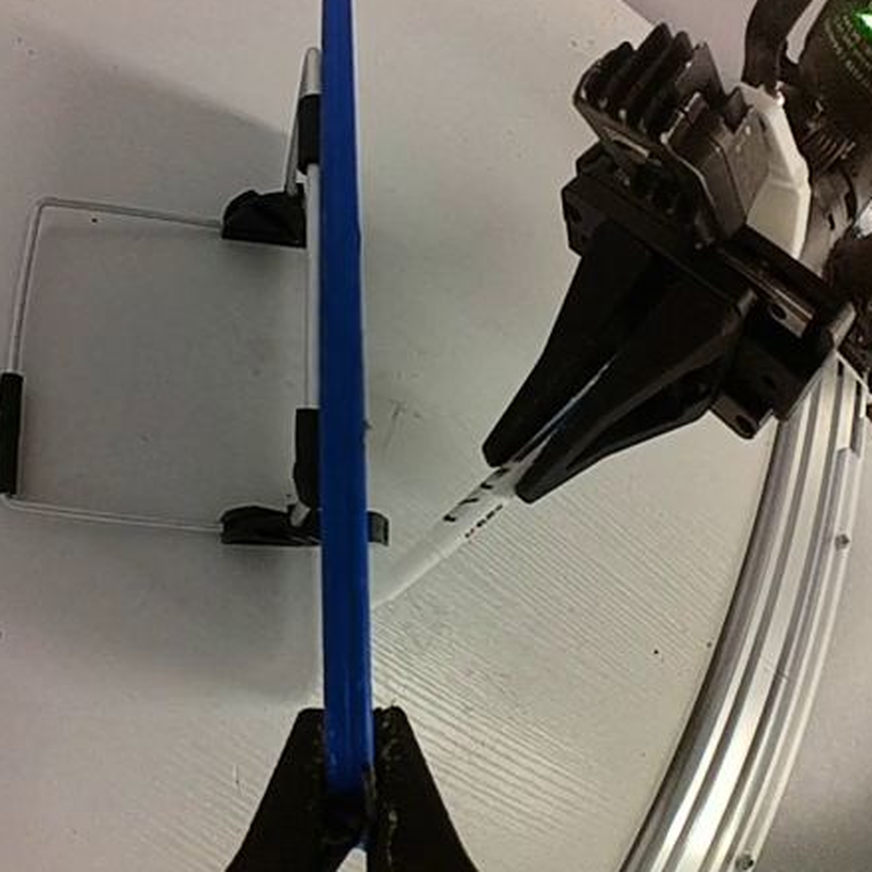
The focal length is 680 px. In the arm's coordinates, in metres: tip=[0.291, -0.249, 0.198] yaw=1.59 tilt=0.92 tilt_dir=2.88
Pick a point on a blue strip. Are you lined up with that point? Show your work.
Blue strip: at (342, 390)
Spot straight below the gripper: (208, 689)
Offset right in the image ≈ -0.011 m (measured parallel to the ground, though from here the point appears right of the landing spot)
Offset up in the image ≈ 0.045 m
Image right, in the arm's axes = (cos(yaw), sin(yaw)) = (cos(1.59), sin(1.59)) = (-0.019, 1.000)
Image up, in the arm's axes = (-sin(yaw), cos(yaw)) = (-1.000, -0.019)
Move = offset right * image right + offset up * image up = -0.011 * (-0.019, 1.000) + 0.045 * (-1.000, -0.019) = (-0.045, -0.012) m
Goal = tip + move = (0.291, -0.249) + (-0.045, -0.012) = (0.246, -0.261) m
Distance to move = sqrt((-0.045)^2 + (-0.012)^2) = 0.047 m
Lined up (within 0.02 m)? 0.047 >= 0.02, so no
